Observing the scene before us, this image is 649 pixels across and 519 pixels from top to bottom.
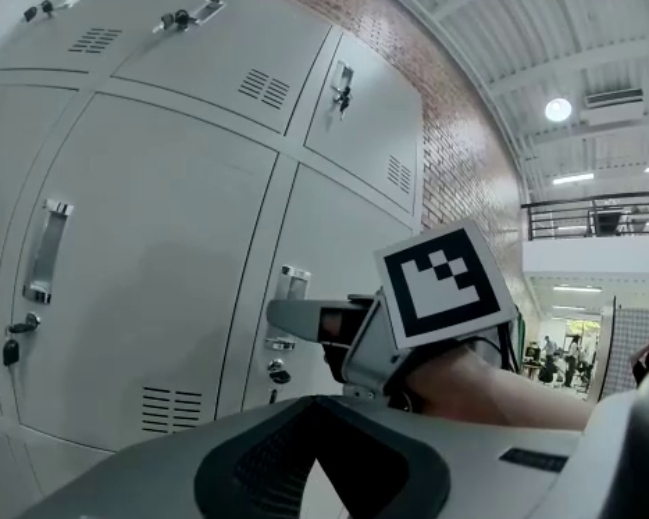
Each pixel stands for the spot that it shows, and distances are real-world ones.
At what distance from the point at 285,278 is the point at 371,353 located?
0.165m

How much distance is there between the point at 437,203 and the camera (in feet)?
4.271

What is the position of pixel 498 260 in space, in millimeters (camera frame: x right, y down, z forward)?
(2078, -52, 2127)

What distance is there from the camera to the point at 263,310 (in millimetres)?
236

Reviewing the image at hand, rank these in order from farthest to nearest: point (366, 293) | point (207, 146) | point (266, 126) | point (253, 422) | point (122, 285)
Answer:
point (366, 293), point (266, 126), point (207, 146), point (122, 285), point (253, 422)

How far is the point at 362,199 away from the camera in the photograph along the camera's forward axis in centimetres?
34.0

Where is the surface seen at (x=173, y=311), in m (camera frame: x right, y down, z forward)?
(-0.157, 0.050, 0.182)

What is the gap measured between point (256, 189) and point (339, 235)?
131mm

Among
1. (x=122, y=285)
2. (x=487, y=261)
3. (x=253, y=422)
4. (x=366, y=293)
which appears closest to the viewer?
(x=253, y=422)

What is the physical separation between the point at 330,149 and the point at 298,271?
0.198 meters

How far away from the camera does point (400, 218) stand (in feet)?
1.288

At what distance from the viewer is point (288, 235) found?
0.865ft

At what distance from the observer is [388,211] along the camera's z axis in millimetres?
373

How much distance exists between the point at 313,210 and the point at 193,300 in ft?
0.617

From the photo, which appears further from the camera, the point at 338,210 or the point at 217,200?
the point at 338,210

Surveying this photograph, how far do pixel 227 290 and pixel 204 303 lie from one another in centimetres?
2.8

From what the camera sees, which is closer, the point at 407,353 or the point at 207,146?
the point at 407,353

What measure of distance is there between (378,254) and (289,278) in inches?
6.04

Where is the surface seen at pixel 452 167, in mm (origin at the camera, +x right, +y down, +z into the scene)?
(1030, -775, 1529)

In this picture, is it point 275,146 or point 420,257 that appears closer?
point 420,257

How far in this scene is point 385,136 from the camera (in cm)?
39.7

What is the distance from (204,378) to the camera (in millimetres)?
189

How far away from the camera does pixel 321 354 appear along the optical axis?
0.896ft
